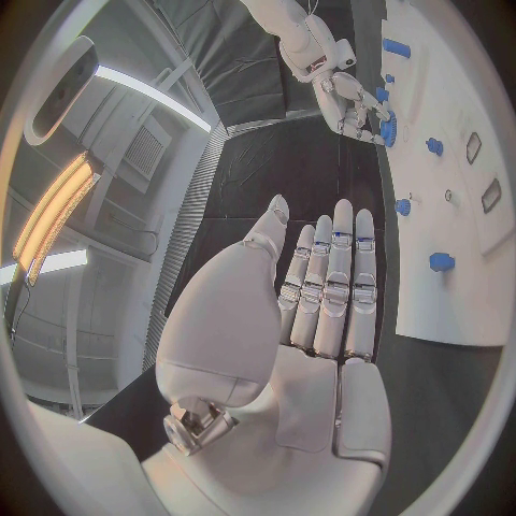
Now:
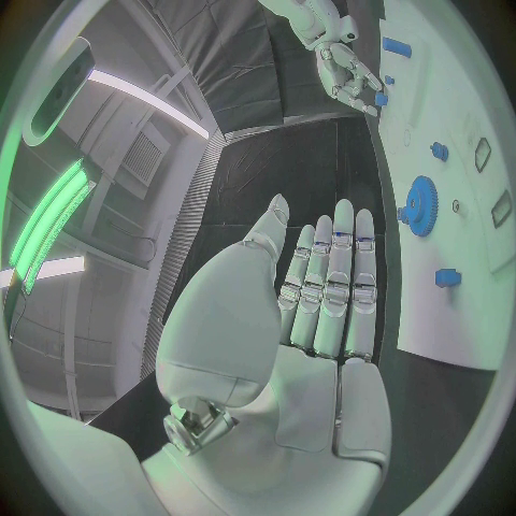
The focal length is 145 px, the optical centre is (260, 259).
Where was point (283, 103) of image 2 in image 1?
[285, 97]
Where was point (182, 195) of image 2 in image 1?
[184, 188]
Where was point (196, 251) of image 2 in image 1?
[198, 244]
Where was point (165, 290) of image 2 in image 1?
[167, 283]
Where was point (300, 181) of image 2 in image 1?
[302, 175]
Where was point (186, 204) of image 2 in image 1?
[188, 198]
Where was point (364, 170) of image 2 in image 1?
[366, 166]
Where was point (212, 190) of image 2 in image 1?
[214, 184]
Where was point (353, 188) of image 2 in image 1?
[353, 187]
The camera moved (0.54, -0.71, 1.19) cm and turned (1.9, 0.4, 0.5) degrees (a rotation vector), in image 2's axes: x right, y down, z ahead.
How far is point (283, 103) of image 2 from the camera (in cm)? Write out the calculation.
Same point in image 1: (285, 97)
Lens distortion: too large to triangulate
Depth ≈ 97.1 cm
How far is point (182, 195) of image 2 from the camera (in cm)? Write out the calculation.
Same point in image 1: (184, 188)
Lens distortion: too large to triangulate
Depth ≈ 170.5 cm
